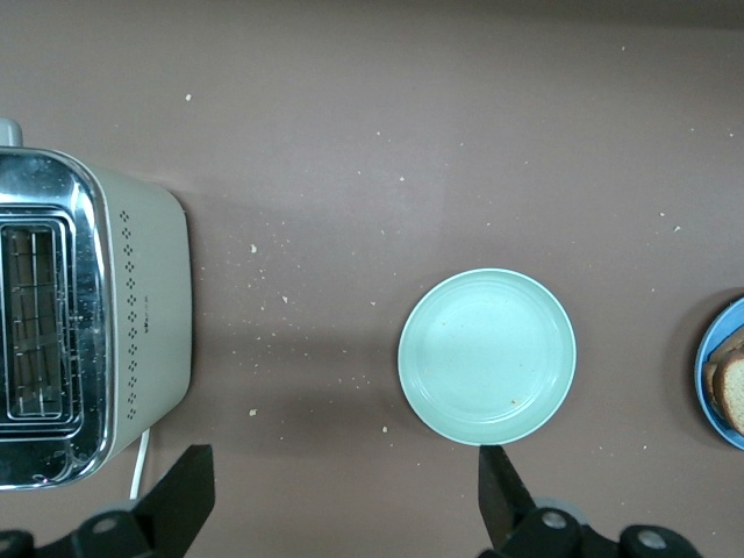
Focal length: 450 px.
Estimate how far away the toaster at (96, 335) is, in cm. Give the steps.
True size ≈ 22.5 cm
Edge pixels: (96, 167), (96, 471)
Apparent size = 471 − 167 = 304 px
Depth = focal length × true size ÷ apparent size = 450 × 22.5 ÷ 304 = 33.3 cm
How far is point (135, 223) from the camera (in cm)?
36.3
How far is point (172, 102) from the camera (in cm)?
48.4
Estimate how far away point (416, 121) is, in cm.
49.6
